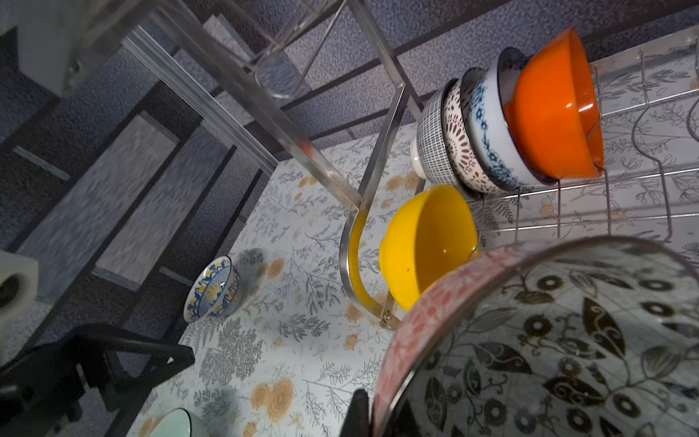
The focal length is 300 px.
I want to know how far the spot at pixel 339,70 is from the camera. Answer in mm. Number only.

543

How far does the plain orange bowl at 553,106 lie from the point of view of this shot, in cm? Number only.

20.4

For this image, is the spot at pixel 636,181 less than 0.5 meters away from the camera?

Yes.

